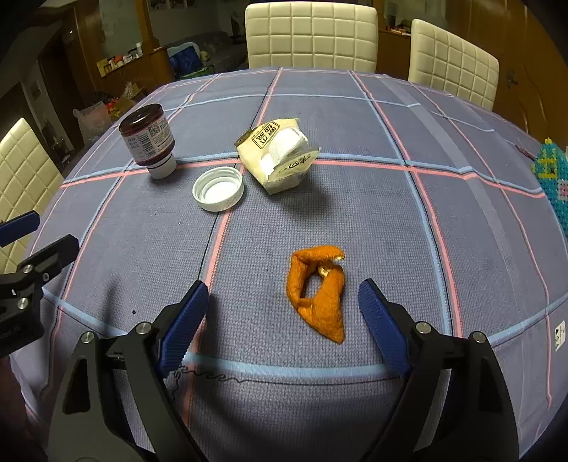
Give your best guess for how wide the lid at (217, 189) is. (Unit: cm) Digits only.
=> 3.9
